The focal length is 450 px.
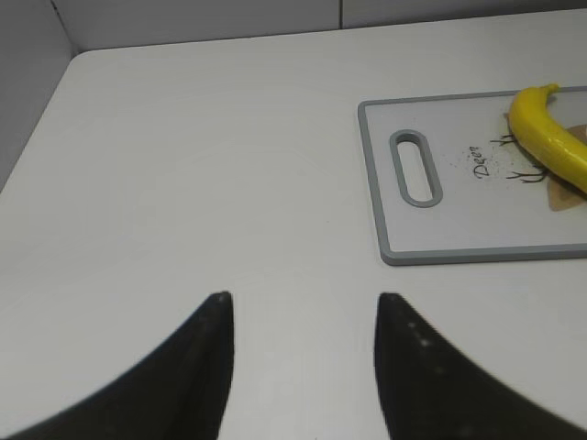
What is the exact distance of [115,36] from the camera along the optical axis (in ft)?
2.19

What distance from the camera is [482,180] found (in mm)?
441

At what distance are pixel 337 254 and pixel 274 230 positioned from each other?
0.213ft

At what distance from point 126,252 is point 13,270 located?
0.10 m

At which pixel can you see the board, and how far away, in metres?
(459, 206), 0.422 metres

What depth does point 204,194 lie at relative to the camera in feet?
1.53

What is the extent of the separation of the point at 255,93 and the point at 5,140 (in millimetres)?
289

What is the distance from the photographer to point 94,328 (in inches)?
14.79

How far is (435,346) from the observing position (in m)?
0.09

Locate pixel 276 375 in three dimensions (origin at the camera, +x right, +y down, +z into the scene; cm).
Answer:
(-1.5, 12.7, 33.9)

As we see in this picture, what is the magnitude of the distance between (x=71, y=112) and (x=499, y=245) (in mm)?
520

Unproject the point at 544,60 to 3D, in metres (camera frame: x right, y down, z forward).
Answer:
(0.313, -0.183, 0.572)

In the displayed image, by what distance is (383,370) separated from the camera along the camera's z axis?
11.4cm

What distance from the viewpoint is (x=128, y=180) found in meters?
0.49

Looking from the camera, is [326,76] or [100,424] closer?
[100,424]

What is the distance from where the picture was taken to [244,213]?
445 millimetres

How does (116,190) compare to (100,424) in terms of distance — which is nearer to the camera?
(100,424)
